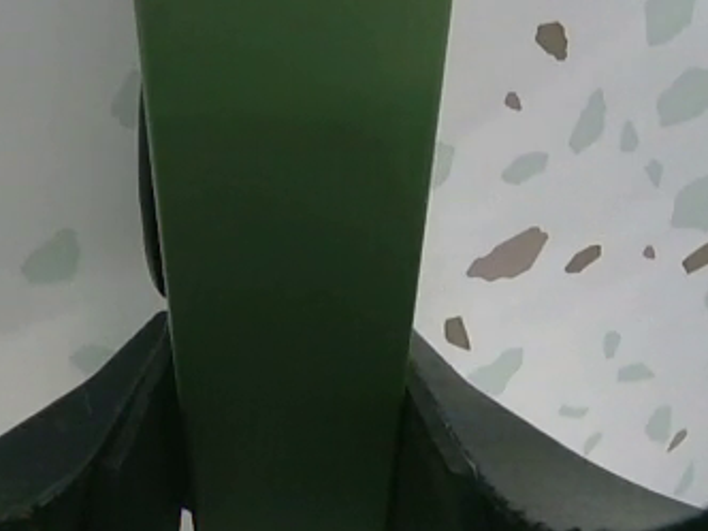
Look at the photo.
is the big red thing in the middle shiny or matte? it's green, not red
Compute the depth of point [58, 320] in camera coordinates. 0.156 m, roughly.
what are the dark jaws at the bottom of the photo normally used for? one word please gripping
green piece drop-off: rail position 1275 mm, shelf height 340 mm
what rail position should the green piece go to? it should go to rail position 1275 mm.
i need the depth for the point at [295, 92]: That's 0.080 m.
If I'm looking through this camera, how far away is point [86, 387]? That's 0.105 m.
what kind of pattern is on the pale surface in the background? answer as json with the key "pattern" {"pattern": "terrazzo-style speckles"}
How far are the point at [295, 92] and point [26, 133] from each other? Approximately 0.074 m.
